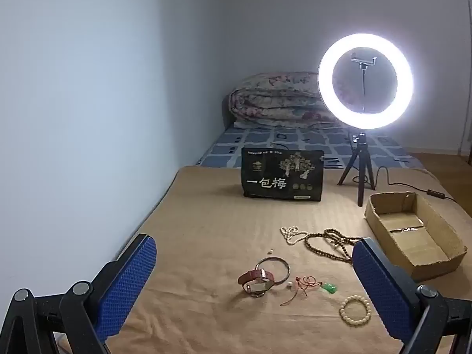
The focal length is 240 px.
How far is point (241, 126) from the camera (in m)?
1.441
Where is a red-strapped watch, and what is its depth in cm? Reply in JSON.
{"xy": [256, 282], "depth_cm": 42.4}
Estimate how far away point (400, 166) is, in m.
0.882
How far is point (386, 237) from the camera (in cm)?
44.4
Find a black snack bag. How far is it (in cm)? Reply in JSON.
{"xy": [285, 174], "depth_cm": 67.8}
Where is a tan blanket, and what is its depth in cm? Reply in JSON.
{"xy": [190, 325], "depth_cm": 34.1}
